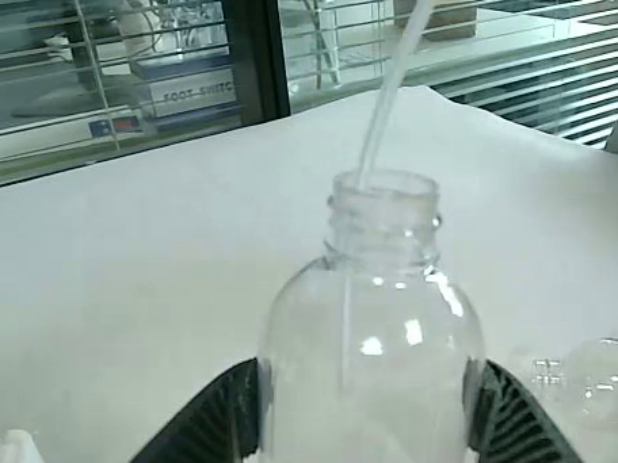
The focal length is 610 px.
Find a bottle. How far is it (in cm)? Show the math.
Location: (372, 356)
Edges: (260, 388), (477, 388)
Apparent span = 477 - 260 = 217 px
Physical span: about 4.5 cm
Depth = focal length * physical span / apparent span = 610 * 4.5 / 217 = 12.6 cm
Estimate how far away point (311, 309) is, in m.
0.121
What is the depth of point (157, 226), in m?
0.492
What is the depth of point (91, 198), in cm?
54.7
